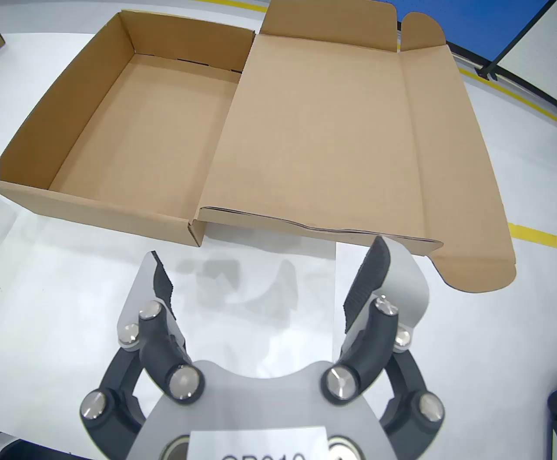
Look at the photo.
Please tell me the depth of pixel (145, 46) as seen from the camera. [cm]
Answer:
31.1
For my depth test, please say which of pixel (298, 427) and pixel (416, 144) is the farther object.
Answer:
pixel (416, 144)
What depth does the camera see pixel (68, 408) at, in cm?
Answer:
17.3
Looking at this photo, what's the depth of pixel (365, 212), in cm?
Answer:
19.3
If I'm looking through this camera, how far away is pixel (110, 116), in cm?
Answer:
27.6
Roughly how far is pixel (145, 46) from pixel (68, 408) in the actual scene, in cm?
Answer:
47.4
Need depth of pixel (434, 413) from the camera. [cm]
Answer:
6.0
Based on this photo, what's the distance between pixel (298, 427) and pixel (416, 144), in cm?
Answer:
26.6
